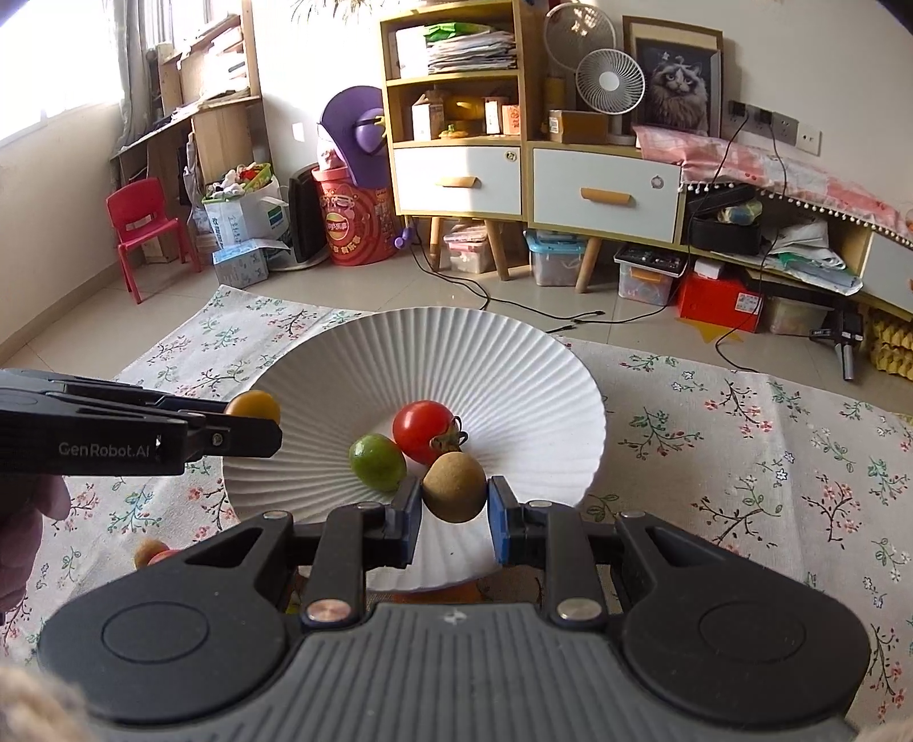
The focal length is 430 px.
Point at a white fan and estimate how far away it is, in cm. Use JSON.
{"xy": [606, 80], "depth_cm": 80.3}
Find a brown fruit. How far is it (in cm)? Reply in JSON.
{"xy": [455, 487], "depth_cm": 13.9}
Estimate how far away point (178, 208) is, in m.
1.535
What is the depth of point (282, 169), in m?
1.525
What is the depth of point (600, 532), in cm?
9.1
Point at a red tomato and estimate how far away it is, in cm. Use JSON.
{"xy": [424, 431], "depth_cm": 21.9}
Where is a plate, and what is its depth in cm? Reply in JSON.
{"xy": [548, 366], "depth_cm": 25.4}
